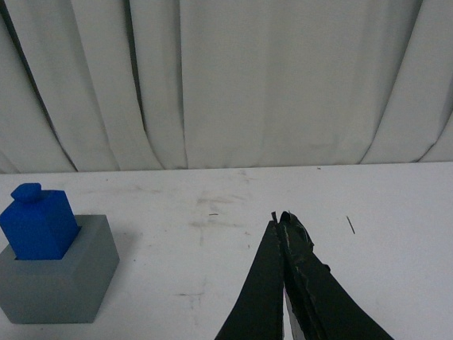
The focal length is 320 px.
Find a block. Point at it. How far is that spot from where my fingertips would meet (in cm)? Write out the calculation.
Where the fingertips would meet: pixel (265, 227), depth ~ 10.0 cm
Block: pixel (39, 227), depth ~ 30.1 cm
Ahead = object depth - fingertip depth = 30.1 - 10.0 = 20.1 cm
Right of the fingertips ~ -20.1 cm
Down from the fingertips ~ 4.6 cm
Straight-line distance = sqrt(ahead**2 + right**2 + down**2) = sqrt(20.1**2 + (-20.1)**2 + 4.6**2) = 28.8 cm
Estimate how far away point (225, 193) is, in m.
0.549
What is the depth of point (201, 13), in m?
0.430
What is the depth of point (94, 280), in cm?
35.5
